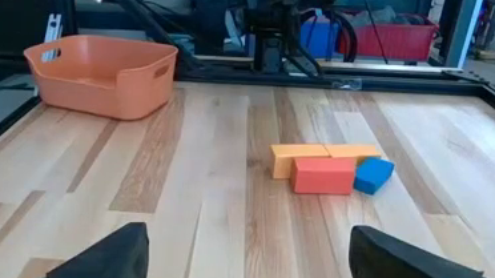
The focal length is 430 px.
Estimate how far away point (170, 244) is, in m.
0.380
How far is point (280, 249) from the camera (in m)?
0.381
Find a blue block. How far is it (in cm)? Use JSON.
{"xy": [374, 170], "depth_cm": 47.3}
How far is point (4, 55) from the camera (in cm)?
81.1
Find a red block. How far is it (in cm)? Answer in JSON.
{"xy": [321, 176], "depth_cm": 44.9}
